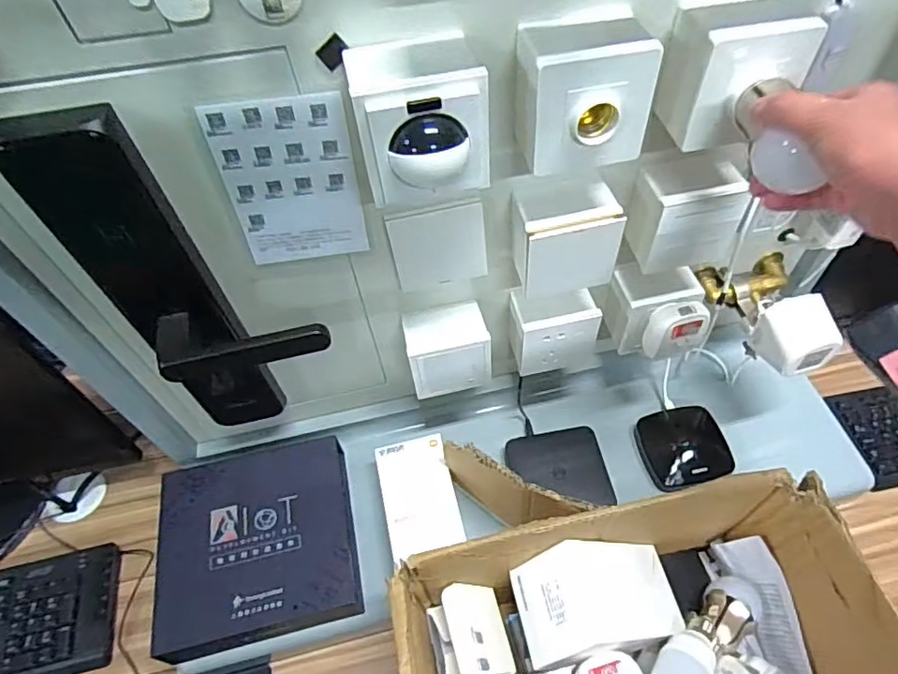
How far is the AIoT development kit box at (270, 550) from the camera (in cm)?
61.4
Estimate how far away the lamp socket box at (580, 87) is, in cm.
40.8
